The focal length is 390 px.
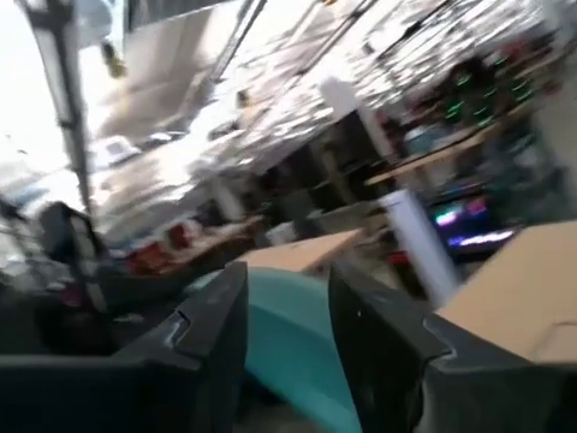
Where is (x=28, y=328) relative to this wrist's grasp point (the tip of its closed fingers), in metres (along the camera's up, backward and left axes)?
(-0.037, -0.067, 0.126)

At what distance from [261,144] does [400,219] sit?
151.53 inches

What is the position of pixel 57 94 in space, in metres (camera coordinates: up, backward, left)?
(0.740, -2.220, 1.400)

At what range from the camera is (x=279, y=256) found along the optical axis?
2.732m

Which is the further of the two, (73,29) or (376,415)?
(73,29)

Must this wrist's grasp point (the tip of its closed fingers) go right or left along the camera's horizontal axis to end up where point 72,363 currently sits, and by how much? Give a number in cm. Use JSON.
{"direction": "left", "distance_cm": 2.0}

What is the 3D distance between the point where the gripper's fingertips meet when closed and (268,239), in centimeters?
518.8

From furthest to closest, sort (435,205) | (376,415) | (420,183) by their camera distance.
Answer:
(420,183), (435,205), (376,415)

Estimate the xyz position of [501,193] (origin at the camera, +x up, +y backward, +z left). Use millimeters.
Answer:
(167, -2878, -1488)

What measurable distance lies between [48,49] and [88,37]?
29.26 inches

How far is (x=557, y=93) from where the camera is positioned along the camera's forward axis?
15.718 feet

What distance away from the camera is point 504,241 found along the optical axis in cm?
283.8

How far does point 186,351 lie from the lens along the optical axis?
2.35 inches

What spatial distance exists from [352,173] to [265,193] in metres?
1.738

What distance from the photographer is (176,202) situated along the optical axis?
5.300 m

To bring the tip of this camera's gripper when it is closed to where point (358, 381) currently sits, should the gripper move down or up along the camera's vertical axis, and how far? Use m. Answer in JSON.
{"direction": "down", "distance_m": 0.020}

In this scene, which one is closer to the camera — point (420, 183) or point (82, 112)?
point (82, 112)

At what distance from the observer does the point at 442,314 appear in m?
1.075

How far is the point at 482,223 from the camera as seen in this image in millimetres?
2937

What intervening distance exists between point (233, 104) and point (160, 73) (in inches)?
53.91

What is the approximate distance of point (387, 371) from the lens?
7.5 centimetres

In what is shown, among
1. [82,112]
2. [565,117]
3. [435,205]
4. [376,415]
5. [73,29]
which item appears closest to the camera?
[376,415]

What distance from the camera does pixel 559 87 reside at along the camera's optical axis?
4773mm

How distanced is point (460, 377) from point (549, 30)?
5855mm

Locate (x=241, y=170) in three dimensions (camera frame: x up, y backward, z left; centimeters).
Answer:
(66.6, -555.3, 69.1)

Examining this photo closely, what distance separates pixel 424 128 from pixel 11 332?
11.642 ft

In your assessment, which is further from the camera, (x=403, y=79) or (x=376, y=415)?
(x=403, y=79)
